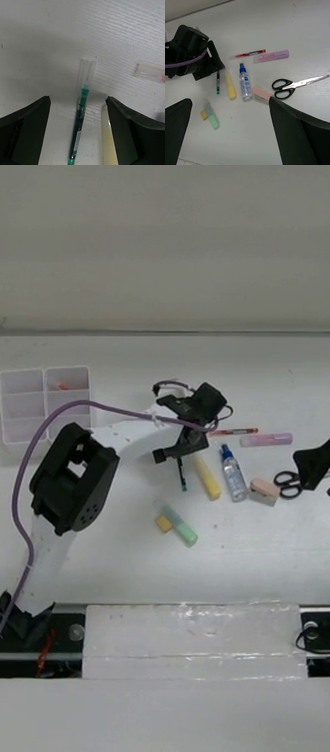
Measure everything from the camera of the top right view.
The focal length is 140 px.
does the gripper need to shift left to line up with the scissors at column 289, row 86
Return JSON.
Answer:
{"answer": false}
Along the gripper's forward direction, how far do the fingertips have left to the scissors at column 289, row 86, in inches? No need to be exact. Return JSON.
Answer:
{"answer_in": 7}
